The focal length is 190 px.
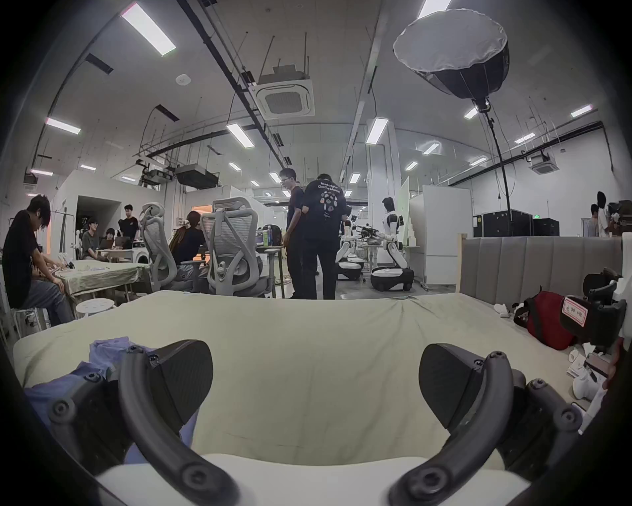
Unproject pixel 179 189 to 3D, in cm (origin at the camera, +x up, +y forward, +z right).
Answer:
(247.4, 588.5, -534.6)

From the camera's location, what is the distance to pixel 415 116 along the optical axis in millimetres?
4417

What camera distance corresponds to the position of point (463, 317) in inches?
24.09

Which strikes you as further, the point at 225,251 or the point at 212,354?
the point at 225,251

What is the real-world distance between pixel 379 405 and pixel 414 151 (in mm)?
7722

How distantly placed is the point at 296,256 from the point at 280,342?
1422 mm

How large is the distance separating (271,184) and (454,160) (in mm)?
7641

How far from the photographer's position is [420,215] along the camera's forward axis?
119.19 inches

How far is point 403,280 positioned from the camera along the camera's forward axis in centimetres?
271.6

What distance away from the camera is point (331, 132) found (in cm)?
572.6

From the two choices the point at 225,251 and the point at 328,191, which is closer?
the point at 225,251

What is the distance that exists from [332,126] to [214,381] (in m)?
6.942

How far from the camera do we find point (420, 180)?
618.9 centimetres

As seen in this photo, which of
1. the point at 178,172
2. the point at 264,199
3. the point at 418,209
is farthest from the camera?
the point at 264,199

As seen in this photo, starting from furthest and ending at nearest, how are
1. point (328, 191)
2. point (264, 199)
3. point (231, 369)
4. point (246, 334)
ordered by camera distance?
point (264, 199) > point (328, 191) > point (246, 334) > point (231, 369)

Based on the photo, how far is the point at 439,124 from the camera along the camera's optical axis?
14.580ft

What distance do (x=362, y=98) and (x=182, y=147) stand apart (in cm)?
644.8

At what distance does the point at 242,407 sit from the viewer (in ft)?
0.854

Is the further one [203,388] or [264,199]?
[264,199]

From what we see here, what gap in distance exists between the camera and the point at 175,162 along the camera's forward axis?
17.379 ft

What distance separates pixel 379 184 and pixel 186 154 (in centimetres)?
711.7

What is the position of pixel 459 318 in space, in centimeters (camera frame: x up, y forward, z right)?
(-27.3, 61.3, 60.4)

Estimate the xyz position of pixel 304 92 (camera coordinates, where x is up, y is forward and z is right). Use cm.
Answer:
(257.7, 232.1, -19.5)
